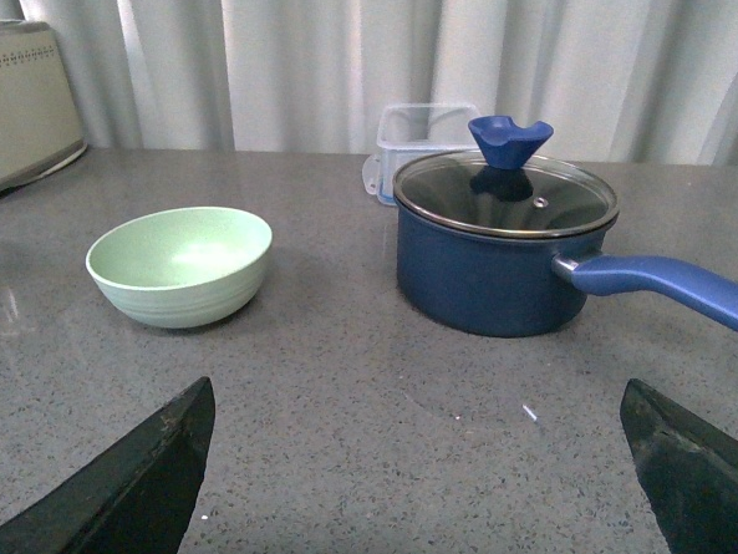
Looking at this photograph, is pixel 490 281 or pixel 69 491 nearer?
pixel 69 491

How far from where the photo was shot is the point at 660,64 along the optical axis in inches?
27.15

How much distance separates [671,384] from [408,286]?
195mm

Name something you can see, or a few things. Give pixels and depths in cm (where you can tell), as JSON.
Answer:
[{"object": "glass lid", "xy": [498, 212]}, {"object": "long handle", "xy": [671, 289], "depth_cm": 26.6}]

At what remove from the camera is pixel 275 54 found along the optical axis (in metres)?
0.702

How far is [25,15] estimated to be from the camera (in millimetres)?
698

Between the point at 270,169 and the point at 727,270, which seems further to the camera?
the point at 270,169

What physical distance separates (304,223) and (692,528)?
49.1 centimetres

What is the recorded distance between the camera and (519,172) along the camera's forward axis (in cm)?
37.9

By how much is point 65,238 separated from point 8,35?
0.998ft

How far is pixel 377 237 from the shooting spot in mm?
514

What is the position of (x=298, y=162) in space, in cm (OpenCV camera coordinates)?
(-10.4, -16.7, 72.5)

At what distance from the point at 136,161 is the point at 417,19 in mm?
455

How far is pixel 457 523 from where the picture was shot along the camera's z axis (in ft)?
0.794

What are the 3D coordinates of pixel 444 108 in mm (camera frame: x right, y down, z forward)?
(110, -244, 720)

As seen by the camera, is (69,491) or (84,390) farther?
(84,390)

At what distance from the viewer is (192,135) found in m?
0.773

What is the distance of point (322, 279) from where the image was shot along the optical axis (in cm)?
44.2
